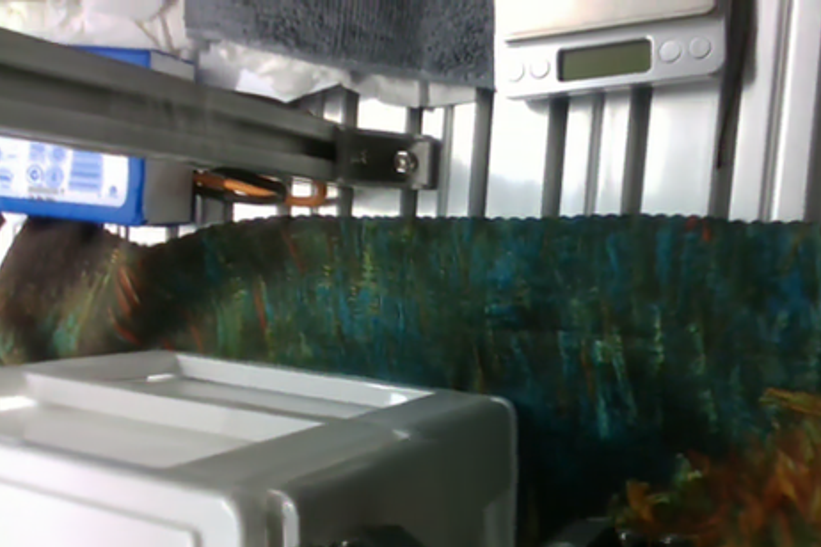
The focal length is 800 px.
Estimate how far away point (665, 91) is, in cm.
36.5
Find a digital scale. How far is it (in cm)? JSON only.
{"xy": [574, 45], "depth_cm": 36.3}
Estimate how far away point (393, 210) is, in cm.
42.5
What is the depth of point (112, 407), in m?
0.37
